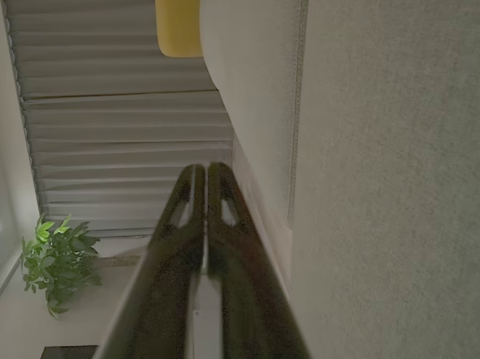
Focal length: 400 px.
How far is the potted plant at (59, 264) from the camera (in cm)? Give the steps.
Real span ≈ 68.5 cm
Endpoints: (57, 226), (62, 312)
Span in pixels = √((62 − 57)² + (312 − 226)²) = 86 px
Depth = focal length × real span / span in pixels = 400 × 68.5 / 86 = 318.6 cm
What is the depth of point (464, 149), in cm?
16.3
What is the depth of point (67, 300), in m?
3.28
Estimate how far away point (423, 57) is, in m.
0.19
